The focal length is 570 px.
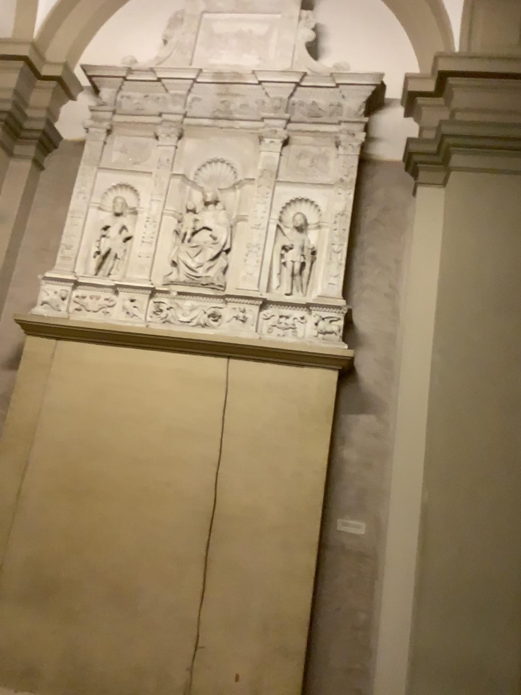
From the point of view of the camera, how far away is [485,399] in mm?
3322

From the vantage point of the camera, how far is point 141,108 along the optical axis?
4426 millimetres

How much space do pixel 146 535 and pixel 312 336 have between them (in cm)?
161

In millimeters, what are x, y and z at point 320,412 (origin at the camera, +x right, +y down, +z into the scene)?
(364, 417, 3568)

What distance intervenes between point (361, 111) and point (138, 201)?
1752 mm

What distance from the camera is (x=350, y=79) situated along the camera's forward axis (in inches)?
164

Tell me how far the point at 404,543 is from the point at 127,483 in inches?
67.8

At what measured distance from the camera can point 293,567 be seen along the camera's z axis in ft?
11.0

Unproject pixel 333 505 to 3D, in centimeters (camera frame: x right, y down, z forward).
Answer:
(46, 102, 367)

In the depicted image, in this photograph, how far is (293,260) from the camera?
13.1ft

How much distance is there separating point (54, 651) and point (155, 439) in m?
1.35

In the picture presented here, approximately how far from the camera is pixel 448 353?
352 centimetres

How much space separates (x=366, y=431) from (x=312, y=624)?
3.98 ft

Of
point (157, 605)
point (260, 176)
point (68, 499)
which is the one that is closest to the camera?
point (157, 605)

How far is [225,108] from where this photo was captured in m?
4.34

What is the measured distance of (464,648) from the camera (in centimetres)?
303

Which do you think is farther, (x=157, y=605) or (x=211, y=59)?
(x=211, y=59)

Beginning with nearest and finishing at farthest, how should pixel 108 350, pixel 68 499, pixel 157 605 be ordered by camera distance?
pixel 157 605, pixel 68 499, pixel 108 350

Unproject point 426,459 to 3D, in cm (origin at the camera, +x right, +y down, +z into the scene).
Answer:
(96, 66, 336)

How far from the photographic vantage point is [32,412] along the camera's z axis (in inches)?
150

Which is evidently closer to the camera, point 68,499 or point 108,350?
point 68,499

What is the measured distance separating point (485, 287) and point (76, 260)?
9.14 ft

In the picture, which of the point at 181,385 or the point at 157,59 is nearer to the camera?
the point at 181,385
